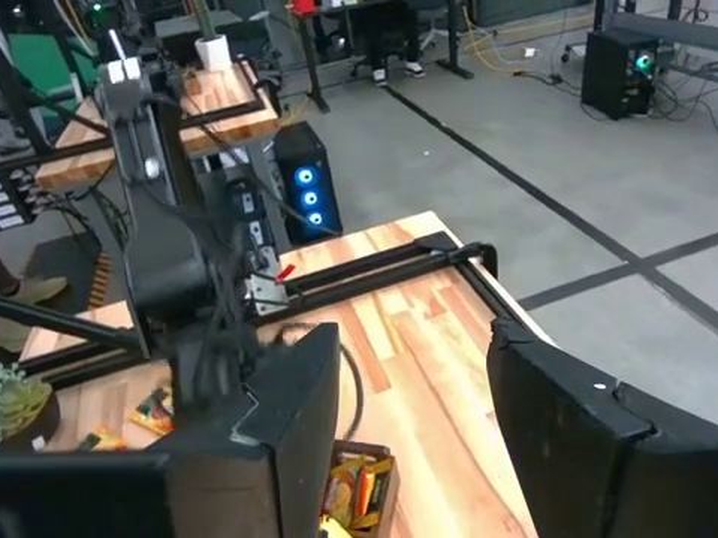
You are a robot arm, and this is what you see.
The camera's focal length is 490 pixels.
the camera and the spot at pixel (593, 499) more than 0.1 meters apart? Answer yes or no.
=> No
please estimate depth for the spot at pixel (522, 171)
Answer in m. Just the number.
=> 2.92
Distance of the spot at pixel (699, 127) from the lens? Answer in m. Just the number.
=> 3.02
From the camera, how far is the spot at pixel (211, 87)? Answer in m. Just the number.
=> 2.10
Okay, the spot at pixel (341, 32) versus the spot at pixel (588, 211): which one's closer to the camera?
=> spot at pixel (588, 211)
